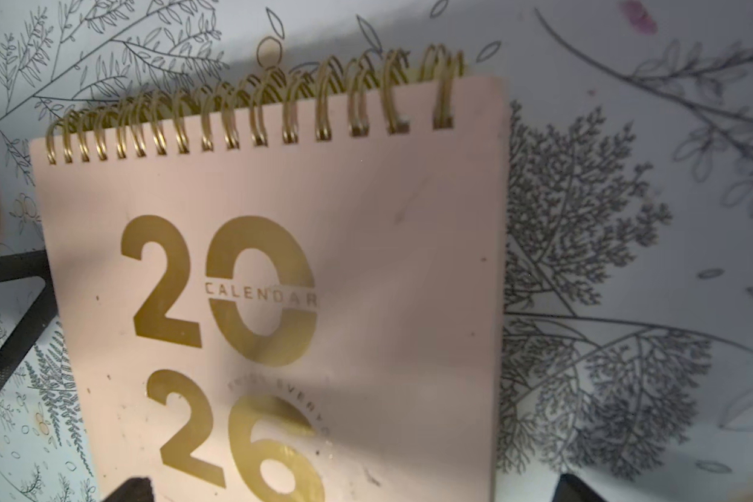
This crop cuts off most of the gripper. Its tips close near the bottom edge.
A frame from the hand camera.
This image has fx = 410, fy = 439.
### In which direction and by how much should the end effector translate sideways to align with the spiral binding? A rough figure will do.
Left by 0.02 meters

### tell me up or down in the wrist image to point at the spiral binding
Up

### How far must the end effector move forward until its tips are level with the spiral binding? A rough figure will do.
0.06 meters

